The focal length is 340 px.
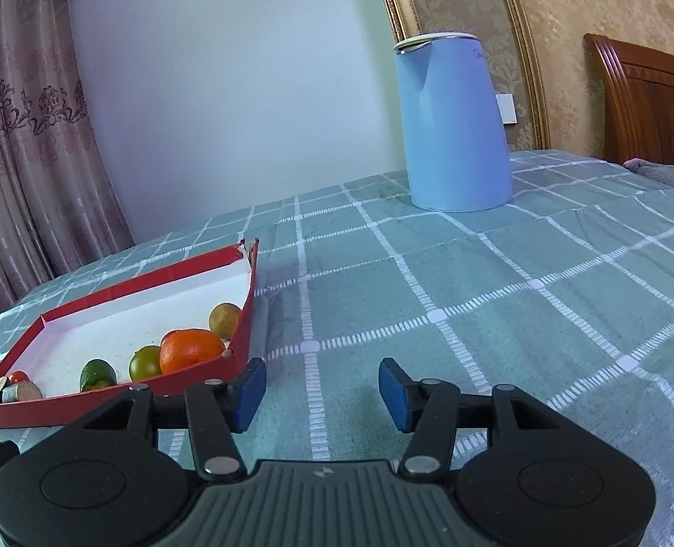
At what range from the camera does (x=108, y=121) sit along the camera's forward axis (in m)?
1.064

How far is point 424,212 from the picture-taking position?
425mm

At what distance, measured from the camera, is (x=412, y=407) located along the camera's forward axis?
0.297 feet

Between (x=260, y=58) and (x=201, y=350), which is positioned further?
(x=260, y=58)

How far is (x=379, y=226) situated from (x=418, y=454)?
36.4 cm

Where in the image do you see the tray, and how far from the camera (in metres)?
(242, 340), 0.219 metres

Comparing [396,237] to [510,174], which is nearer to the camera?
[396,237]

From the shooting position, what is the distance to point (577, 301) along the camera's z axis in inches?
7.98

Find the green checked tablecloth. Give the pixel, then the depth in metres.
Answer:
(486,299), 0.233 metres

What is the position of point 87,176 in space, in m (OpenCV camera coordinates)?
(-1.029, -0.418, 1.098)

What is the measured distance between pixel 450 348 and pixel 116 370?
0.885ft

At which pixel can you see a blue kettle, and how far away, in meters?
(452, 126), 0.369 meters

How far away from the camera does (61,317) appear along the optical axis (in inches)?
13.20

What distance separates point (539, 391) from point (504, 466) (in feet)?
0.409

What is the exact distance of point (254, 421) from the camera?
0.177 m

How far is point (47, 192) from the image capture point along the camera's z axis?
844mm

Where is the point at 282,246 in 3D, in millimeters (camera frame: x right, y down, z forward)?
(-67, -34, 420)

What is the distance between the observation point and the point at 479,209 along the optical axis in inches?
15.68

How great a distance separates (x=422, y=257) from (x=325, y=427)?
197 mm

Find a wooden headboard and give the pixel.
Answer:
[646,104]
